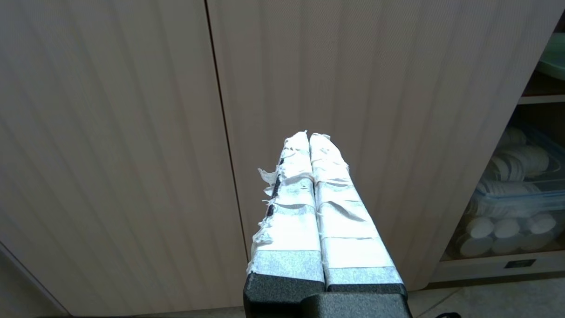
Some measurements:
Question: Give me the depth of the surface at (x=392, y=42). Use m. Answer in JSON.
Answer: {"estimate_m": 0.364}

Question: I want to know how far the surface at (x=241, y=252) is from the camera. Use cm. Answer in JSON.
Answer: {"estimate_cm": 57.3}

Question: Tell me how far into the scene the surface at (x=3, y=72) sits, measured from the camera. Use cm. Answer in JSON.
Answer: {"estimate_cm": 34.7}

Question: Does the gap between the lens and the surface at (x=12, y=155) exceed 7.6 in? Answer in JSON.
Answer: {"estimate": true}

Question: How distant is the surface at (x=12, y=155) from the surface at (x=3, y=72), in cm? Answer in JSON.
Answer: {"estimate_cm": 12.5}

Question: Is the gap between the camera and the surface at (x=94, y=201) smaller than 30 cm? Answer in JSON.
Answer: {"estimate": false}

